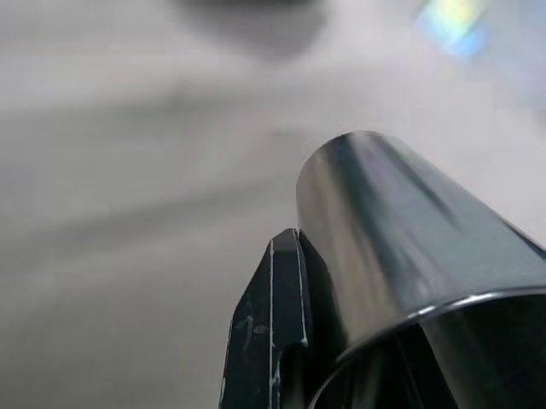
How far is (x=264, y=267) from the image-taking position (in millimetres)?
71

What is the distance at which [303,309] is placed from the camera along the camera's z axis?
0.198 ft

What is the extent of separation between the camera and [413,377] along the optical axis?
5.9 cm

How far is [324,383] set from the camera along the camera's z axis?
0.057 meters

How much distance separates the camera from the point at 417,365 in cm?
6.0
